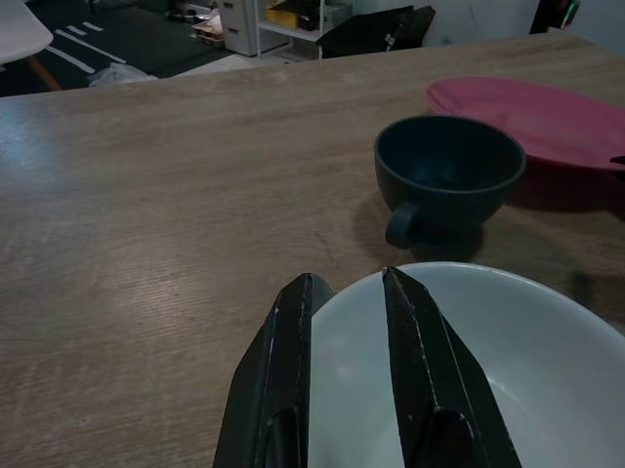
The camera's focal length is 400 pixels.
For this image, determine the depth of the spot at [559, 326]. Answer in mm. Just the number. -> 189
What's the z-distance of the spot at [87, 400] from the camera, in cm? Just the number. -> 20.3
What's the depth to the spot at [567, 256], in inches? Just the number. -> 10.5
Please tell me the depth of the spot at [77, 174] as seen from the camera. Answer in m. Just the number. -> 0.359
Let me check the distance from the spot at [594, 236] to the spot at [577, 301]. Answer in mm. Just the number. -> 69
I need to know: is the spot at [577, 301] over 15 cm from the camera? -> yep
